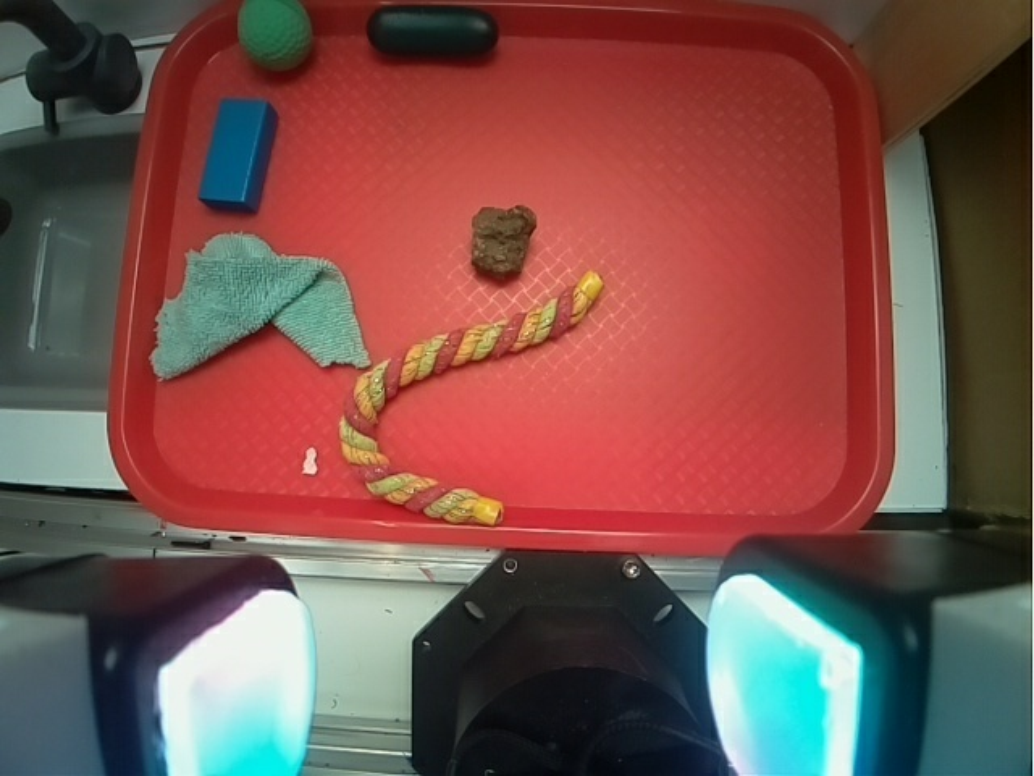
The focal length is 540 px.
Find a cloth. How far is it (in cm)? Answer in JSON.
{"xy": [257, 303], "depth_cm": 27.7}
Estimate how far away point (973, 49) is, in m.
0.212
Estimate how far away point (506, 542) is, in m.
0.266
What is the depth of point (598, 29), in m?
0.295
